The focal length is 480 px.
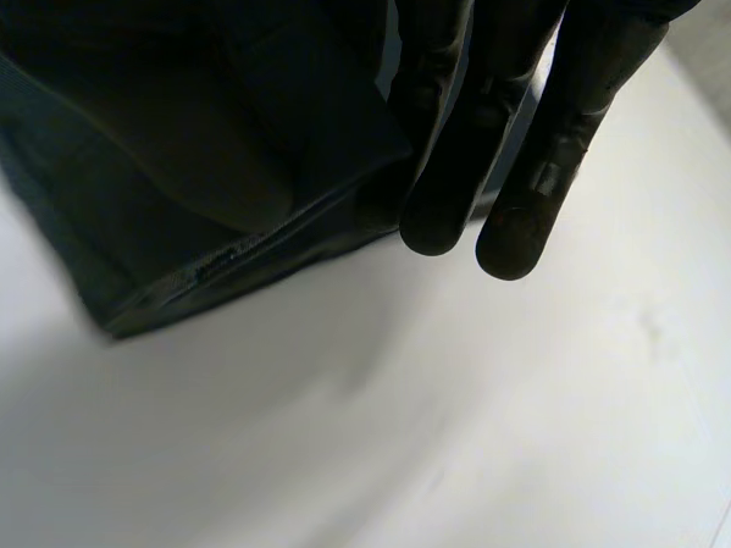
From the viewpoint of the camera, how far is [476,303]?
0.255 metres

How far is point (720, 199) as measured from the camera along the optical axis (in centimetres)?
43.9

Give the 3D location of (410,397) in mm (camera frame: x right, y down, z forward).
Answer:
(20, 55, 217)

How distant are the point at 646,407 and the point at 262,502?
9.20 inches

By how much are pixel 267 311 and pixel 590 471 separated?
0.186 meters

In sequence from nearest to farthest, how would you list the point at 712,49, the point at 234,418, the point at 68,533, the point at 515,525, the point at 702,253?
the point at 68,533, the point at 234,418, the point at 515,525, the point at 702,253, the point at 712,49

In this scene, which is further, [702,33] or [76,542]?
[702,33]

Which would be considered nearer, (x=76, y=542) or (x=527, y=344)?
(x=76, y=542)

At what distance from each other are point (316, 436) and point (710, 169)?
0.466 m

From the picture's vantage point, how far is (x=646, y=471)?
0.879 ft

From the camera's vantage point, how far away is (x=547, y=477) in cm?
23.6

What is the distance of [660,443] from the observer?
28.2 centimetres

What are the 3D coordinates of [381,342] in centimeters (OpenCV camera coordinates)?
(0.7, 3.1, 22.0)

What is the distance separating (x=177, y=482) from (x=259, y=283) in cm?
7.9

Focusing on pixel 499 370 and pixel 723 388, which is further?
pixel 723 388

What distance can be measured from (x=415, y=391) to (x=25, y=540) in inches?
5.82

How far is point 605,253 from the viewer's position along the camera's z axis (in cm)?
32.4

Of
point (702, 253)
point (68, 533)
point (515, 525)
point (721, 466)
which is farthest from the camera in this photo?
point (702, 253)

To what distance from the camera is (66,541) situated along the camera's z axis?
145 millimetres

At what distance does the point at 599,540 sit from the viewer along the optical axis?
9.36 inches

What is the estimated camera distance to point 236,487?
6.74 inches

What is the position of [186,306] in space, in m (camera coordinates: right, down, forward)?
(-0.068, 0.012, 0.181)

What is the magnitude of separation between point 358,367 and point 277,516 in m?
0.066
